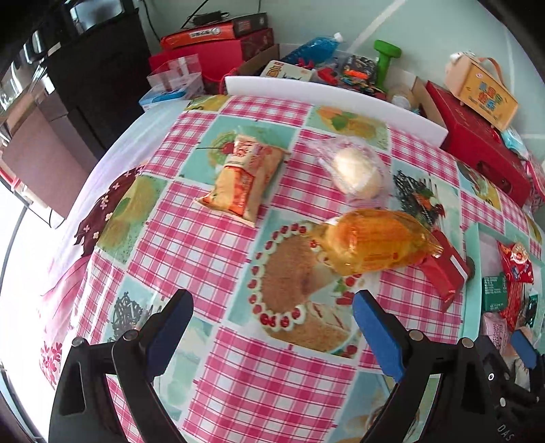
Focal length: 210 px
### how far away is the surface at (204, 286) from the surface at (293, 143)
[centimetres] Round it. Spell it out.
nineteen centimetres

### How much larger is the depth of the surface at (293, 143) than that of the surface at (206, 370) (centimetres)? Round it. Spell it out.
nine centimetres

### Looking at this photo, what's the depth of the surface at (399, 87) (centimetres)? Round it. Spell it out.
thirty centimetres

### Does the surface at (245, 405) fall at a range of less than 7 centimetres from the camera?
no

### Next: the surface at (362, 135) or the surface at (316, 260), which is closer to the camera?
the surface at (316, 260)

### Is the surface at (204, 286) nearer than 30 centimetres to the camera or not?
yes

